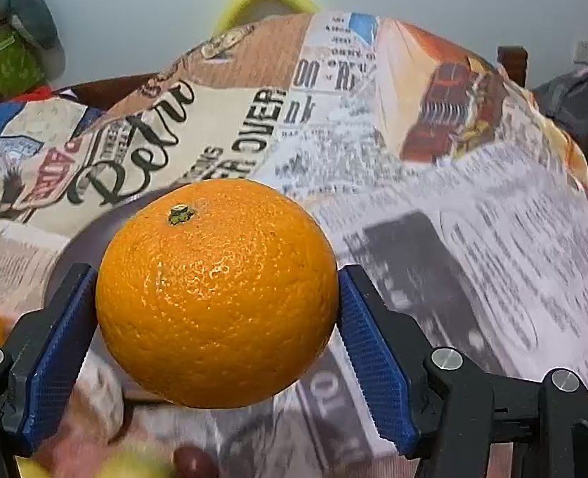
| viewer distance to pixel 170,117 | 53.3 cm |
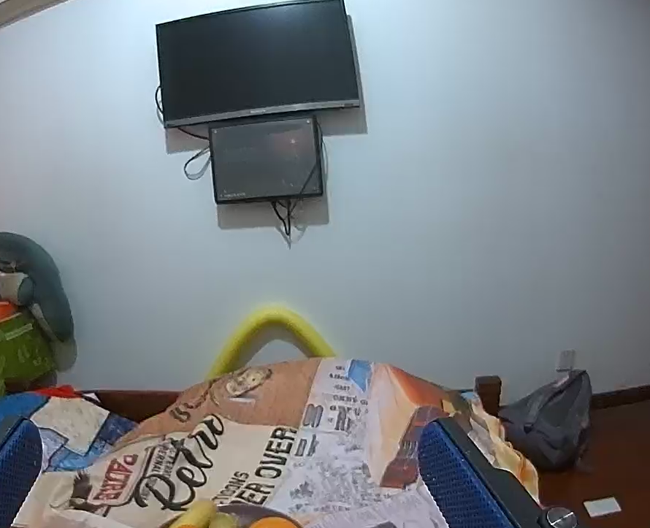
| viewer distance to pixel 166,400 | 111.2 cm |
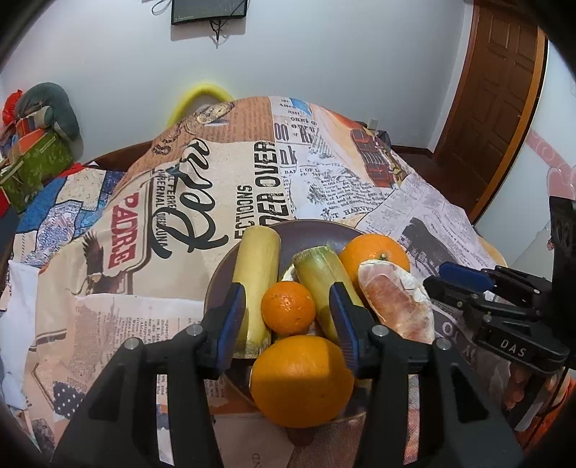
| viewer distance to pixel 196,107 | 107.2 cm |
